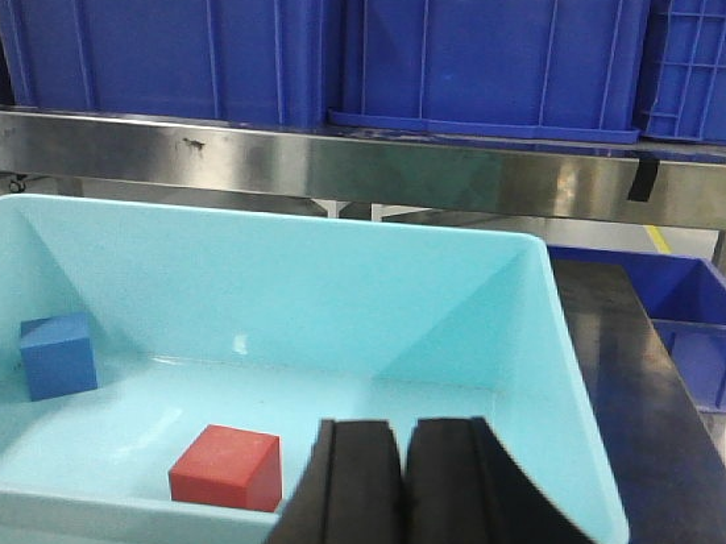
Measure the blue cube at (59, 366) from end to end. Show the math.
Real span ≈ 4.4 cm
Edge pixels: (50, 318), (64, 394)
Span in pixels = sqrt((64 - 50)^2 + (394 - 318)^2) = 77 px
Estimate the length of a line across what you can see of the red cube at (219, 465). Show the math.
Real span ≈ 4.6 cm
Edge pixels: (177, 460), (280, 473)
Span in pixels = sqrt((280 - 177)^2 + (473 - 460)^2) = 104 px
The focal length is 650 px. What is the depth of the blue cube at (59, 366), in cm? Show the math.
Depth = focal length * real span / span in pixels = 650 * 4.4 / 77 = 37.1 cm
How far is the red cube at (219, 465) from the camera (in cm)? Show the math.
Depth = focal length * real span / span in pixels = 650 * 4.6 / 104 = 28.7 cm
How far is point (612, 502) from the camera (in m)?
0.18
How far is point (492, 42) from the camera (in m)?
0.71
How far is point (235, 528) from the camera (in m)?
0.18
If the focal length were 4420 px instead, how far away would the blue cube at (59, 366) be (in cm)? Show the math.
Depth = focal length * real span / span in pixels = 4420 * 4.4 / 77 = 252.6 cm
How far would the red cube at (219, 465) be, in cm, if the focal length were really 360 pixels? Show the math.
Depth = focal length * real span / span in pixels = 360 * 4.6 / 104 = 15.9 cm
